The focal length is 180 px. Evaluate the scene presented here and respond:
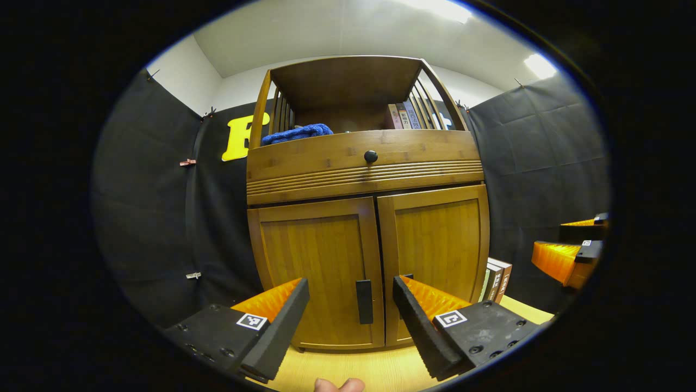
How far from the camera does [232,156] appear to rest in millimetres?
775

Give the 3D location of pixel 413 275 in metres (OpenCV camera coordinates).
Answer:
(0.141, 0.184, 0.321)

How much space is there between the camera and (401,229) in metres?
0.332

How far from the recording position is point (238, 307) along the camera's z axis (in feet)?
0.241

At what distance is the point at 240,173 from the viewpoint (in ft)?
2.532

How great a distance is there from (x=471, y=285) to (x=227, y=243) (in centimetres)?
103.3

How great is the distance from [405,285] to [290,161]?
0.331m

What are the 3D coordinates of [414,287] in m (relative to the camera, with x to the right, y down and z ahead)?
(0.053, 0.079, 0.115)

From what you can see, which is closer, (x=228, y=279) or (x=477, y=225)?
(x=477, y=225)

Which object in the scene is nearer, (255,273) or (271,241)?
(271,241)

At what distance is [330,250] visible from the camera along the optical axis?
0.334m

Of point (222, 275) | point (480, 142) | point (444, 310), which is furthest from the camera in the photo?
point (480, 142)

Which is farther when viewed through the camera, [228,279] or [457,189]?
[228,279]

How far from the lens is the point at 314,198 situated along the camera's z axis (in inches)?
13.53

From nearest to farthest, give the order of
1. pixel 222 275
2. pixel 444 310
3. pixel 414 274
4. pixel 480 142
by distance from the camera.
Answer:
pixel 444 310 < pixel 414 274 < pixel 222 275 < pixel 480 142

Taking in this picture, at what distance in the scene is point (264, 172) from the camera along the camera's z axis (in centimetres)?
34.4

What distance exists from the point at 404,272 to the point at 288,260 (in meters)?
0.248

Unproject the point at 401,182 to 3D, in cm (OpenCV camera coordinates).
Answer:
(10.9, -3.9, 34.1)

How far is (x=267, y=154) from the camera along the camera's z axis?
13.69 inches

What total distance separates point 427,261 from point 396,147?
0.288 meters

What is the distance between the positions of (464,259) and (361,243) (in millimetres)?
258

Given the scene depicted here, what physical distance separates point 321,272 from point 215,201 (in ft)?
2.554

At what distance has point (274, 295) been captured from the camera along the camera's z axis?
103 mm
